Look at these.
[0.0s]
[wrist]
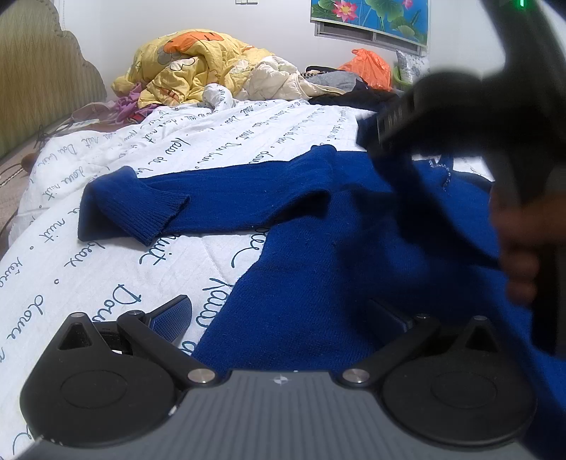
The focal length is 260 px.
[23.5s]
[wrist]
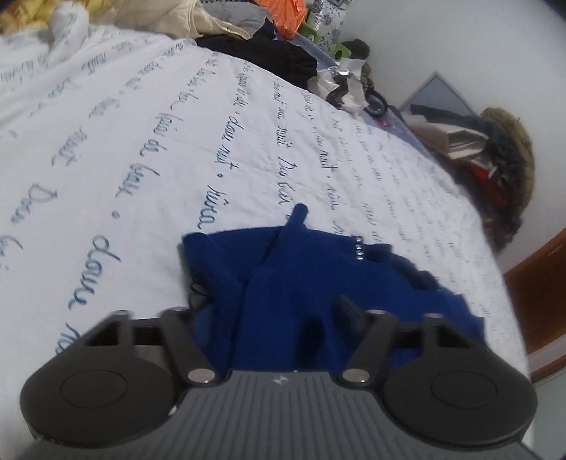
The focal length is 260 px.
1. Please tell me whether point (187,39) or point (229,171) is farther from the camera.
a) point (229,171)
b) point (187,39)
b) point (187,39)
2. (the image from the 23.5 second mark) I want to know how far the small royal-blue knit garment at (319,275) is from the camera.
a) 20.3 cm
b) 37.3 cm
a) 20.3 cm
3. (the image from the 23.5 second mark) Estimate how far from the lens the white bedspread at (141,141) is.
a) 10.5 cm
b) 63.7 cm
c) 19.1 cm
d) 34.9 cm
c) 19.1 cm
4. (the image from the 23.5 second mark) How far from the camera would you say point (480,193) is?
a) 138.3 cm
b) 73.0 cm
a) 138.3 cm
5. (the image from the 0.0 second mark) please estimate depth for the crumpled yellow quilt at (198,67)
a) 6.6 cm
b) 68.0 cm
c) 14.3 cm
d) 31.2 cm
b) 68.0 cm
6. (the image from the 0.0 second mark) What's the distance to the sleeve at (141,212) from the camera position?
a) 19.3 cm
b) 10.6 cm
a) 19.3 cm
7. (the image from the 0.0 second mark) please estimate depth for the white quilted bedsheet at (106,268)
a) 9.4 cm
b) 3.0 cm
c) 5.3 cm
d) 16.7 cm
d) 16.7 cm
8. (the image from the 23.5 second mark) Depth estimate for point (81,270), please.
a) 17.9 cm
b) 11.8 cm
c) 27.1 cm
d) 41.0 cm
b) 11.8 cm
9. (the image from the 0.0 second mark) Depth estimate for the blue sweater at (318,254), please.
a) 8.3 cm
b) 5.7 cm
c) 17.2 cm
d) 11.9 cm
c) 17.2 cm
